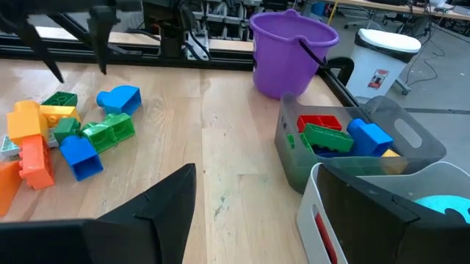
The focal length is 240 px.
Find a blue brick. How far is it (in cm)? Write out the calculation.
Position in the image: (78, 152)
Edges: (69, 135), (91, 174)
Apparent size = sqrt((91 - 69)^2 + (174 - 135)^2) = 45 px
Real size ≈ 5.7 cm
Depth = focal length * real size / apparent size = 240 * 5.7 / 45 = 30.4 cm
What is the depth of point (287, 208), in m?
0.30
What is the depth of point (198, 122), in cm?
40.5
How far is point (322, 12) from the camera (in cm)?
349.5
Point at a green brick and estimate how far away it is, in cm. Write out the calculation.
Position in the image: (327, 138)
Edges: (303, 132), (351, 144)
Apparent size = sqrt((351 - 303)^2 + (144 - 132)^2) = 49 px
Real size ≈ 6.9 cm
Depth = focal length * real size / apparent size = 240 * 6.9 / 49 = 33.8 cm
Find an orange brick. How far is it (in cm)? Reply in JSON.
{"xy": [37, 172], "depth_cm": 26.3}
